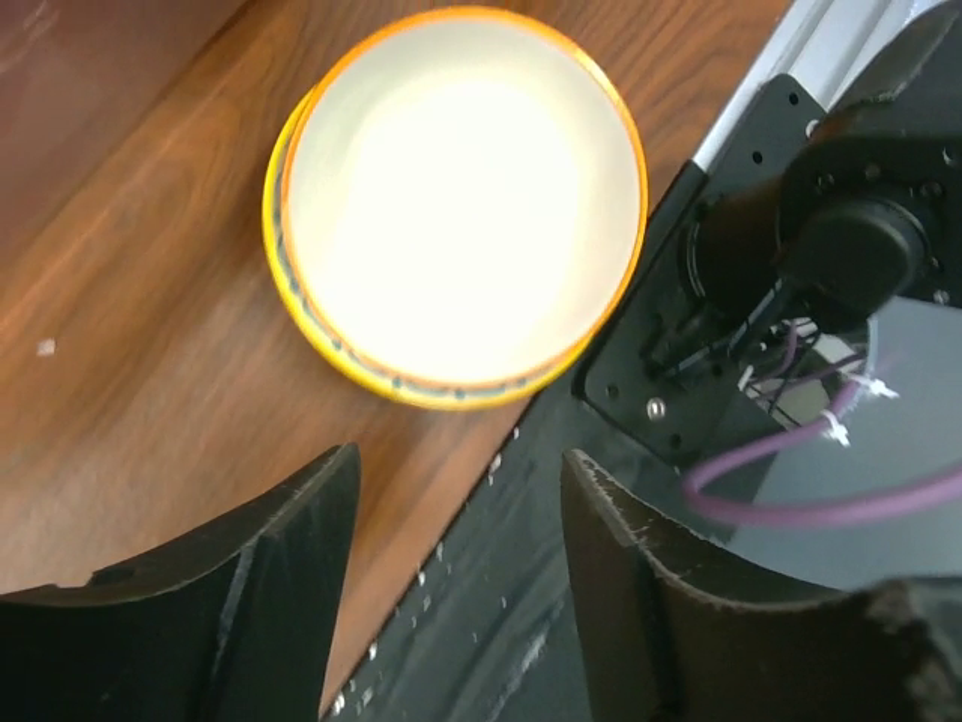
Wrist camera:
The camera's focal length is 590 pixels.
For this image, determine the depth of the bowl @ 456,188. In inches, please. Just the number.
7.3
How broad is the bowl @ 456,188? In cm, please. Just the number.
11.1
